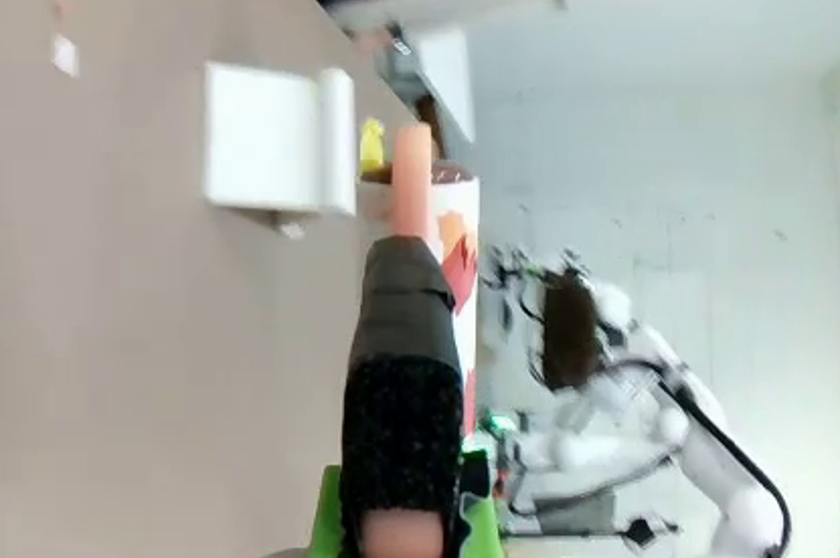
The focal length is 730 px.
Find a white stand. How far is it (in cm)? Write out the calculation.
Pixel: (280, 130)
Opposite edges: (204, 149), (354, 153)
Size in pixels = sqrt((354 - 204)**2 + (153 - 149)**2) = 150 px
Physical size ~ 11.2 cm
Depth = focal length * physical size / size in pixels = 730 * 11.2 / 150 = 54.5 cm
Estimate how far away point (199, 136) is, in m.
0.510
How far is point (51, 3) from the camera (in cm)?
35.9
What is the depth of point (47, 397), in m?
0.347
